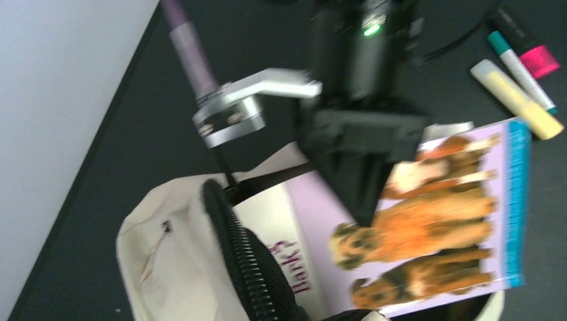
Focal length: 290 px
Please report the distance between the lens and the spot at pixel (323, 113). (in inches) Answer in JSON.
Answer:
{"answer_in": 6.0}
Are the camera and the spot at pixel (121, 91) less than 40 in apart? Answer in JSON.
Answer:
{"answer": true}
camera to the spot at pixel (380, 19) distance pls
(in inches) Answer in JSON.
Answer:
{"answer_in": 5.8}
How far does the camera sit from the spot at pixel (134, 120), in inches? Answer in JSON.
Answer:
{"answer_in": 20.0}
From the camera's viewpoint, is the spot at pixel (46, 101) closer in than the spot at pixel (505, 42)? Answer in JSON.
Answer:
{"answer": false}
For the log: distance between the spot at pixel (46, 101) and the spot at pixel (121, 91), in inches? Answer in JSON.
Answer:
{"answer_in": 4.5}
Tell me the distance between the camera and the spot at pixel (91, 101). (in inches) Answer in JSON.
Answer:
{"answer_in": 19.8}
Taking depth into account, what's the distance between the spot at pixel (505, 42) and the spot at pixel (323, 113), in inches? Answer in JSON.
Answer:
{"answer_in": 13.8}
